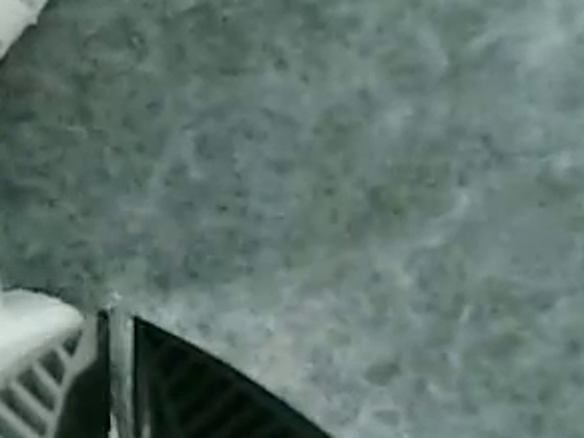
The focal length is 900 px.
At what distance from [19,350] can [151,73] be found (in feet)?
0.138

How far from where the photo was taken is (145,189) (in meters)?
0.129

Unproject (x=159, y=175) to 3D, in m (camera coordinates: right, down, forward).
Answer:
(-0.019, -0.006, 0.128)

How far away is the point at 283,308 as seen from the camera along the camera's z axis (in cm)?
13.3

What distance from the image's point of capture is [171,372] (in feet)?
0.364

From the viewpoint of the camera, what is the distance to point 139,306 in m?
0.133

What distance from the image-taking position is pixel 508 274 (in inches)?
5.19

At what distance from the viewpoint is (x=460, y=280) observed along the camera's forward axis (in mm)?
132

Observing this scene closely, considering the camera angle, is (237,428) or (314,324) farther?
(314,324)

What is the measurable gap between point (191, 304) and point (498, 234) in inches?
1.77

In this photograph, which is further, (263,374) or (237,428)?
(263,374)

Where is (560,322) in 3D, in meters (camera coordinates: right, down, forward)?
(0.038, 0.015, 0.133)

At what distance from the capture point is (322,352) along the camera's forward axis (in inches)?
5.31

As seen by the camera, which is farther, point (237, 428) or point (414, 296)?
point (414, 296)

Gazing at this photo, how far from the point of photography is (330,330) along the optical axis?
134 mm

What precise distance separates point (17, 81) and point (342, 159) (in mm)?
47

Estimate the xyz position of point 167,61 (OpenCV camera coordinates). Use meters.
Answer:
(-0.017, -0.022, 0.125)

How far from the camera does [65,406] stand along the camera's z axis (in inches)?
4.06

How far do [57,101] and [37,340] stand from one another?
0.034 m
